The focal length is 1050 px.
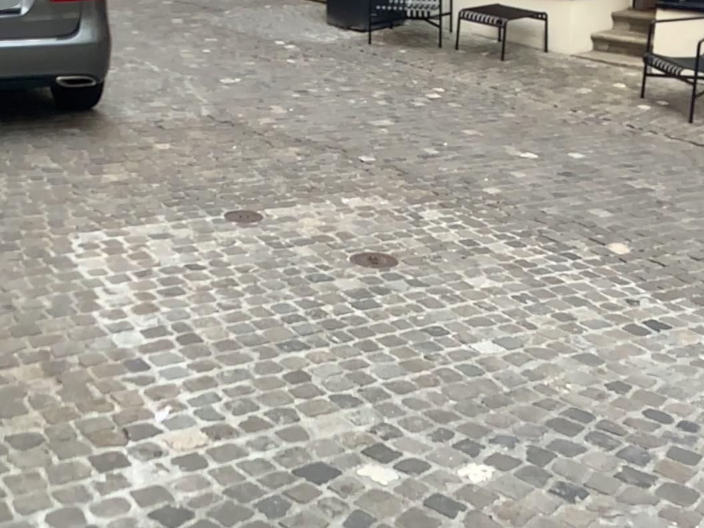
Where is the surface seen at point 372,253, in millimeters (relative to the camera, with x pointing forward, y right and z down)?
(4551, 91, -48)

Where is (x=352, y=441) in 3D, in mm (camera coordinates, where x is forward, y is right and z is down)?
(2934, 3, 491)

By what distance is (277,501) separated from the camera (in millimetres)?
2601

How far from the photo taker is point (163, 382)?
10.5 feet

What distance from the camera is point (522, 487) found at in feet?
9.12

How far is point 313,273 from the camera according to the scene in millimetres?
4252

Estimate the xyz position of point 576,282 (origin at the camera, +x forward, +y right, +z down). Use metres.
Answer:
(4.47, 0.96, 0.08)

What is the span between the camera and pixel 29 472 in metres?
2.63

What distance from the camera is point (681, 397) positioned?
3.44 m

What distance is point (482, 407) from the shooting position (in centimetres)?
323

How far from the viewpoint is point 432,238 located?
4840 mm

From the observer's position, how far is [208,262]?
426 centimetres
